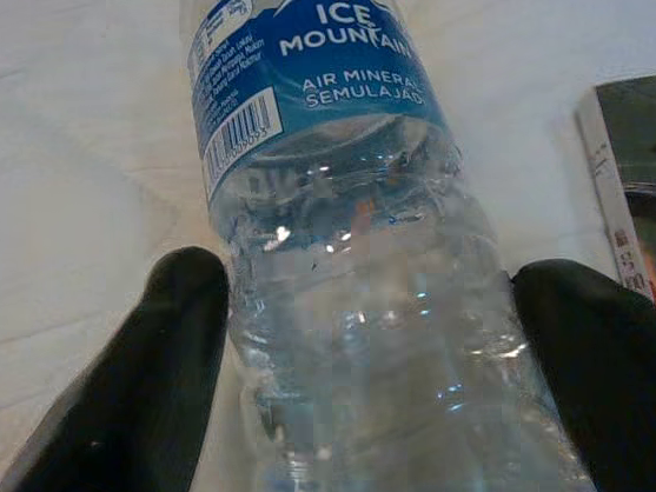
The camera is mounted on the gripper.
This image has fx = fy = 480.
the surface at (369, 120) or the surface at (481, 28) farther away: the surface at (481, 28)
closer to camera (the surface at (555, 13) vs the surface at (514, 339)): the surface at (514, 339)
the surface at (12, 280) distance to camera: 14.1 centimetres
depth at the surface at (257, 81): 9.9 centimetres
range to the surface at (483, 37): 14.8 centimetres
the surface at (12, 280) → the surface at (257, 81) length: 9.8 centimetres
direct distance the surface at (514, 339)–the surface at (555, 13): 11.1 centimetres
